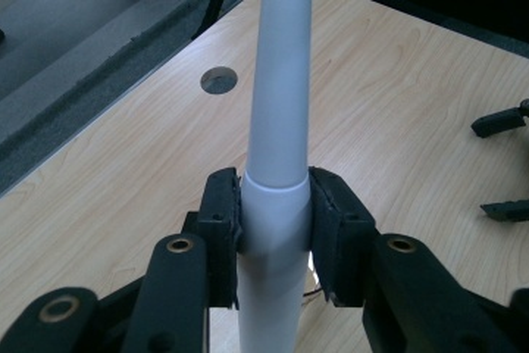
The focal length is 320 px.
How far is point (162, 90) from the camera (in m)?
0.422
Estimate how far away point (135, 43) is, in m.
1.366
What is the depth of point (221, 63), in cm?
43.2
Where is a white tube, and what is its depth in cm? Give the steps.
Pixel: (272, 259)
Edges: (245, 175), (308, 177)
Size in the image = sqrt((308 - 245)^2 + (177 - 175)^2) = 63 px
Physical size: about 1.8 cm
Distance = focal length * physical size / size in the image = 320 * 1.8 / 63 = 9.1 cm
